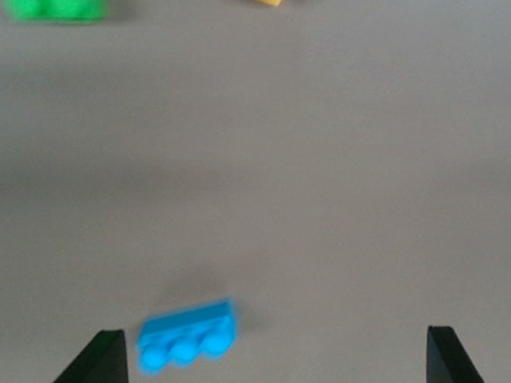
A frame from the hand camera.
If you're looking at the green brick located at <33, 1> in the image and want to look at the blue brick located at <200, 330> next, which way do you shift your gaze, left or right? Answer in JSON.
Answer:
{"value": "right"}
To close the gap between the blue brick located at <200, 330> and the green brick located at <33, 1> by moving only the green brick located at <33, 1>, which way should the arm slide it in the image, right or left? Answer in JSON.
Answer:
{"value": "right"}
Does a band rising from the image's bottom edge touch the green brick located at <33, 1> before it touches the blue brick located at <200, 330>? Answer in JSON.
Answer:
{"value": "no"}
